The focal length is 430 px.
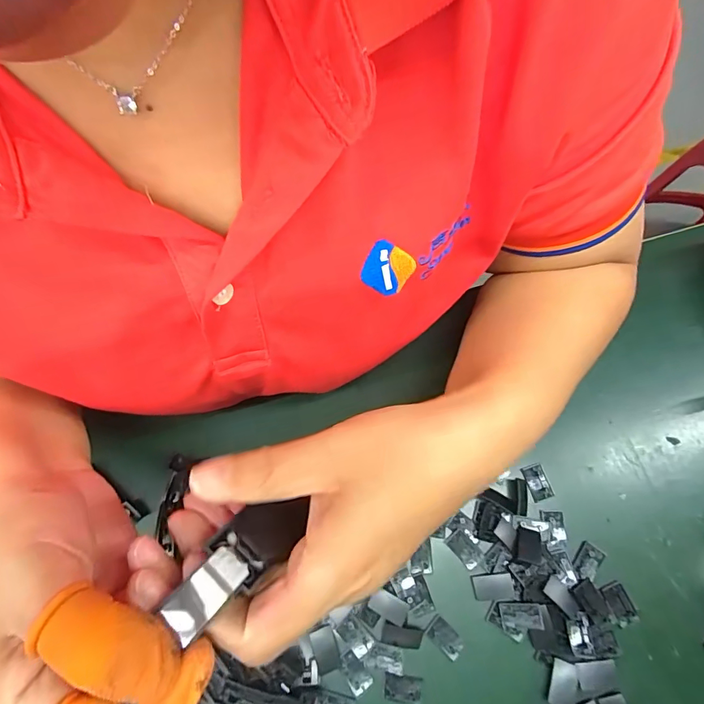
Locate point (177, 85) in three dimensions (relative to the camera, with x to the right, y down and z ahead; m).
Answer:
(-0.064, -0.097, 0.156)

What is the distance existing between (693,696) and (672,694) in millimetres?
15

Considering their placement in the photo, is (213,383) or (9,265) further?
(213,383)

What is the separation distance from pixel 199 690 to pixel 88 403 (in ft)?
0.516

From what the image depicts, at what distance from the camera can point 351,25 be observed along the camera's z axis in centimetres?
13.5

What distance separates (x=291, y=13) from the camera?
0.136m

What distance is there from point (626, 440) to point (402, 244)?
25.9cm

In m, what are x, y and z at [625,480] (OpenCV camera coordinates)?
(0.205, 0.096, 0.322)

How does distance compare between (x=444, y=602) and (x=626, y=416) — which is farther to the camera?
(x=626, y=416)

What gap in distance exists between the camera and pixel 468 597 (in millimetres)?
294

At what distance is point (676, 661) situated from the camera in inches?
11.08

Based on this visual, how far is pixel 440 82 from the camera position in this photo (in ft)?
0.507

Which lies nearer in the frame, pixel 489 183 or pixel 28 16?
pixel 28 16

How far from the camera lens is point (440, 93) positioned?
157 millimetres

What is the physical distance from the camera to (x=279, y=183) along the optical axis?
0.529 ft

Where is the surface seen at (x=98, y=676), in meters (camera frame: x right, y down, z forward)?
(-0.076, 0.098, 0.129)

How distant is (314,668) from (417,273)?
258 millimetres

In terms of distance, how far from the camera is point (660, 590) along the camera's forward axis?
11.61 inches

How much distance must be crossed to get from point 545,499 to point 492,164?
0.245 metres

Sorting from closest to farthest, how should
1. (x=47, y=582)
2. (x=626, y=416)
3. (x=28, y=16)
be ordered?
1. (x=28, y=16)
2. (x=47, y=582)
3. (x=626, y=416)

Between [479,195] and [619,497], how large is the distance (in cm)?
25.5

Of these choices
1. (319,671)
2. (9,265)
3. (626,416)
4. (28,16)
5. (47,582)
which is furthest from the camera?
(626,416)

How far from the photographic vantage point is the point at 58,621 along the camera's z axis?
13.1cm
